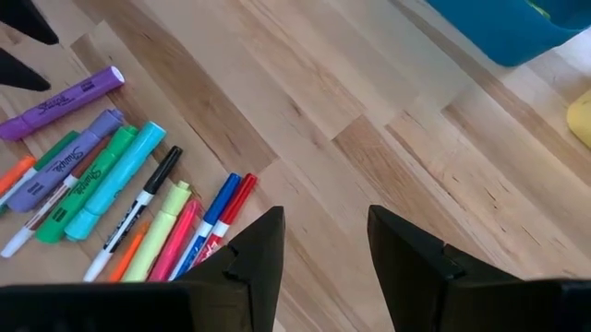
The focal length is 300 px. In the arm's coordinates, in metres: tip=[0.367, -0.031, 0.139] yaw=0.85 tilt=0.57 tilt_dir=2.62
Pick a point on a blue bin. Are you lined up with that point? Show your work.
Blue bin: at (503, 24)
Spot straight below the gripper: (334, 222)
Gap right in the picture ≈ 0.140 m
Gap up in the picture ≈ 0.156 m
Picture right, in the arm's axes = (cos(yaw), sin(yaw)) = (cos(0.85), sin(0.85)) = (0.660, 0.751)
Picture up, in the arm's axes = (-sin(yaw), cos(yaw)) = (-0.751, 0.660)
Move = gap right · picture right + gap up · picture up = 0.140 · (0.660, 0.751) + 0.156 · (-0.751, 0.660) = (-0.025, 0.208) m
Goal = tip + move = (0.367, -0.031) + (-0.025, 0.208) = (0.342, 0.177) m
Distance to move = √((-0.025)² + 0.208²) = 0.209 m
Lined up (within 0.02 m)? 0.209 ≥ 0.02, so no
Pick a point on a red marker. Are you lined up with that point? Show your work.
Red marker: at (249, 181)
Spot straight below the gripper: (334, 222)
Gap right in the picture ≈ -0.072 m
Gap up in the picture ≈ 0.037 m
Picture right, in the arm's axes = (cos(yaw), sin(yaw)) = (cos(0.85), sin(0.85)) = (0.660, 0.751)
Picture up, in the arm's axes = (-sin(yaw), cos(yaw)) = (-0.751, 0.660)
Move = gap right · picture right + gap up · picture up = -0.072 · (0.660, 0.751) + 0.037 · (-0.751, 0.660) = (-0.075, -0.030) m
Goal = tip + move = (0.367, -0.031) + (-0.075, -0.030) = (0.292, -0.061) m
Distance to move = √((-0.075)² + (-0.030)²) = 0.081 m
Lined up (within 0.02 m)? 0.081 ≥ 0.02, so no
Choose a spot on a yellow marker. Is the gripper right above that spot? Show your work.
Yellow marker: at (150, 247)
Spot straight below the gripper: (334, 222)
Gap right in the picture ≈ -0.154 m
Gap up in the picture ≈ -0.021 m
Picture right, in the arm's axes = (cos(yaw), sin(yaw)) = (cos(0.85), sin(0.85)) = (0.660, 0.751)
Picture up, in the arm's axes = (-sin(yaw), cos(yaw)) = (-0.751, 0.660)
Move = gap right · picture right + gap up · picture up = -0.154 · (0.660, 0.751) + (-0.021) · (-0.751, 0.660) = (-0.086, -0.130) m
Goal = tip + move = (0.367, -0.031) + (-0.086, -0.130) = (0.281, -0.161) m
Distance to move = √((-0.086)² + (-0.130)²) = 0.156 m
Lined up (within 0.02 m)? 0.156 ≥ 0.02, so no
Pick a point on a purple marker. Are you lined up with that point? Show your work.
Purple marker: at (52, 174)
Spot straight below the gripper: (334, 222)
Gap right in the picture ≈ -0.251 m
Gap up in the picture ≈ 0.043 m
Picture right, in the arm's axes = (cos(yaw), sin(yaw)) = (cos(0.85), sin(0.85)) = (0.660, 0.751)
Picture up, in the arm's axes = (-sin(yaw), cos(yaw)) = (-0.751, 0.660)
Move = gap right · picture right + gap up · picture up = -0.251 · (0.660, 0.751) + 0.043 · (-0.751, 0.660) = (-0.198, -0.160) m
Goal = tip + move = (0.367, -0.031) + (-0.198, -0.160) = (0.169, -0.191) m
Distance to move = √((-0.198)² + (-0.160)²) = 0.255 m
Lined up (within 0.02 m)? 0.255 ≥ 0.02, so no
